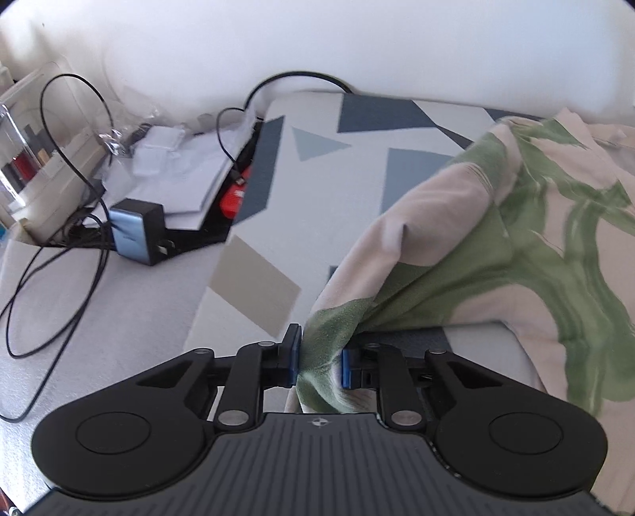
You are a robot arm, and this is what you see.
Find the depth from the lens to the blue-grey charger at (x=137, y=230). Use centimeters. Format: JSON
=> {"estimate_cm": 25.0}
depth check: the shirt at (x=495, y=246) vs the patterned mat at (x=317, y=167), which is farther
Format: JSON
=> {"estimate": "patterned mat"}
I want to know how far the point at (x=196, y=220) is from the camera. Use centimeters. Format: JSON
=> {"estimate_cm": 27.7}
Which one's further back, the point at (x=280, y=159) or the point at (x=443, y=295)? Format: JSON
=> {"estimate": "point at (x=280, y=159)"}
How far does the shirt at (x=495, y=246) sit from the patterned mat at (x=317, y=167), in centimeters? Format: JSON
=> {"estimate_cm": 18.1}
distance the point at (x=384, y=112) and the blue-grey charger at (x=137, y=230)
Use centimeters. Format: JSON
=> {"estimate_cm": 30.4}
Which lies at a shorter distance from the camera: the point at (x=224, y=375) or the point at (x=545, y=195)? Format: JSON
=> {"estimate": "point at (x=224, y=375)"}
